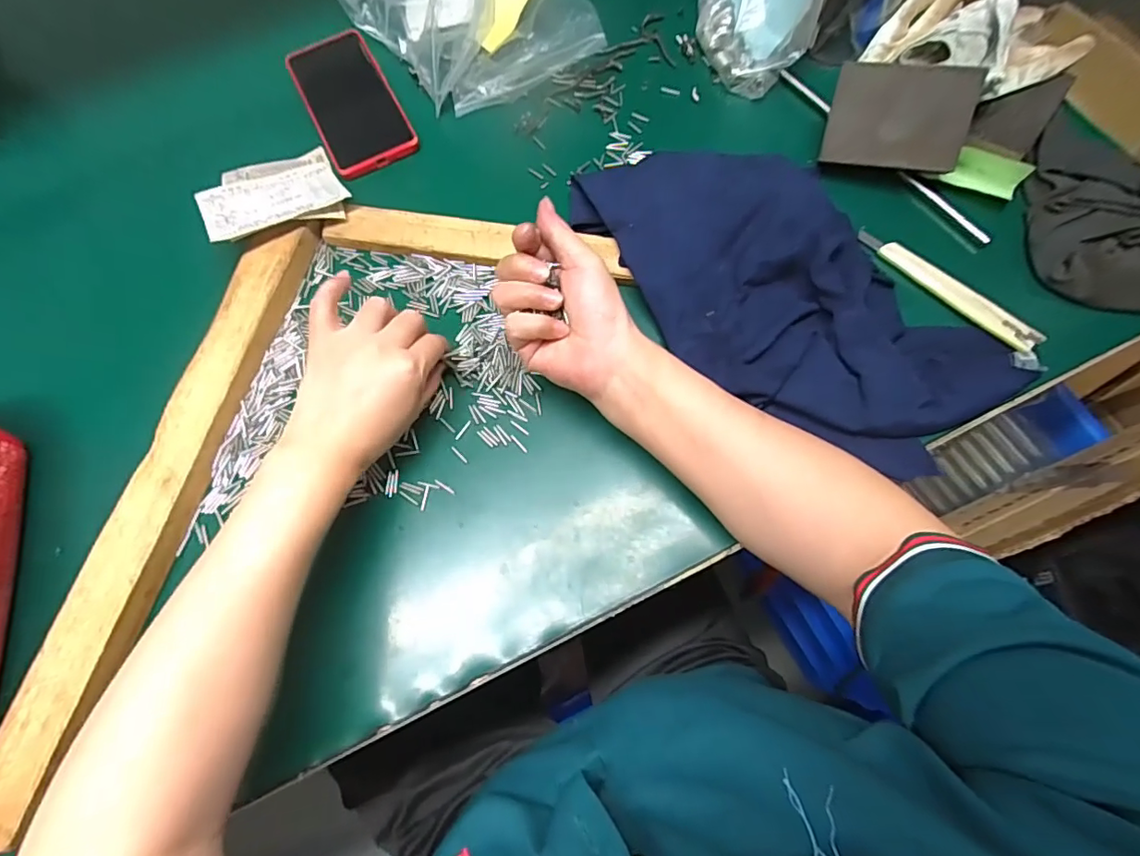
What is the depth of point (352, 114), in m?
0.497
